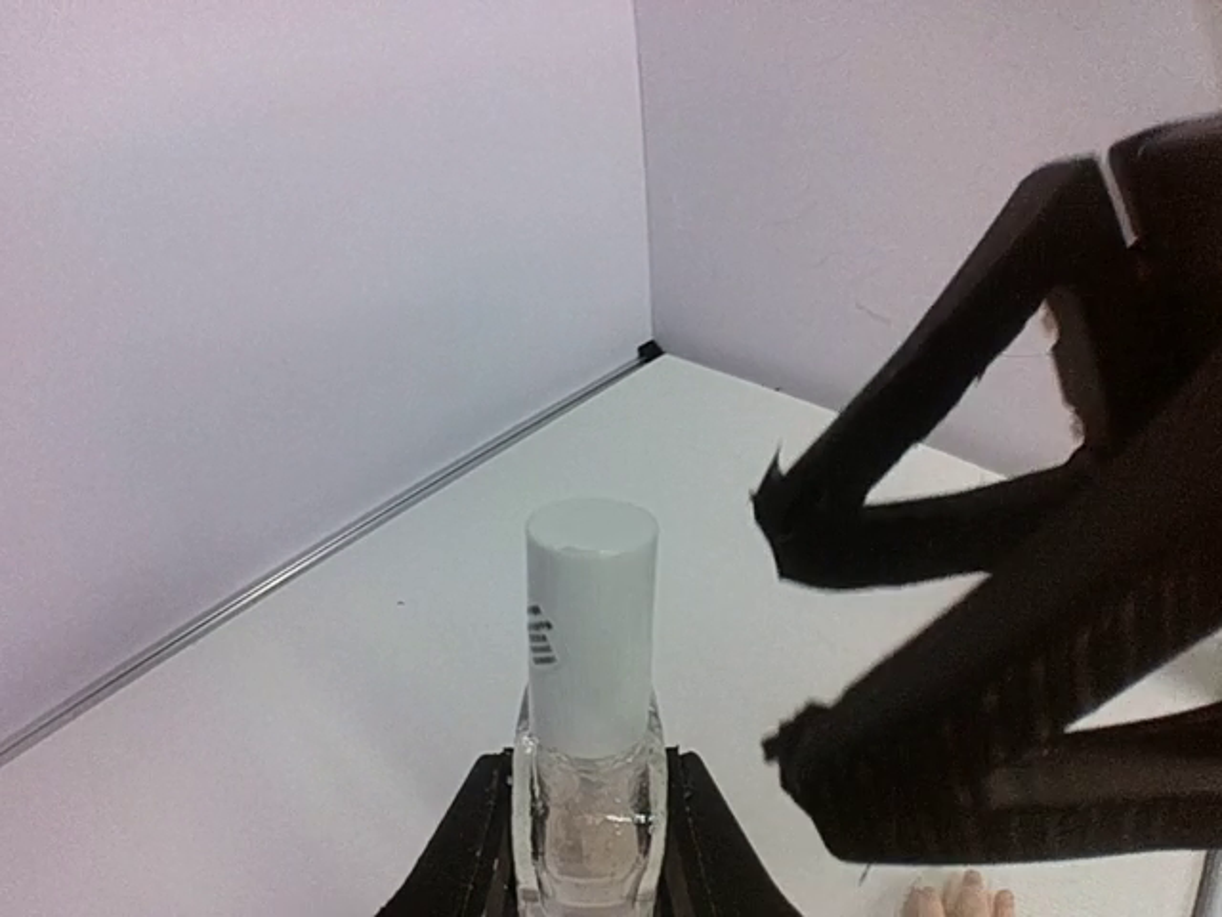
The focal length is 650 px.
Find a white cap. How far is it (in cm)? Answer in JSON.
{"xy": [592, 549], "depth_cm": 6.8}
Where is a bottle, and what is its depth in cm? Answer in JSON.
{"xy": [587, 831], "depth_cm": 7.0}
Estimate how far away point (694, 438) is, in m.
0.663
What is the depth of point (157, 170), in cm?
37.8
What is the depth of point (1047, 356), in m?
0.523
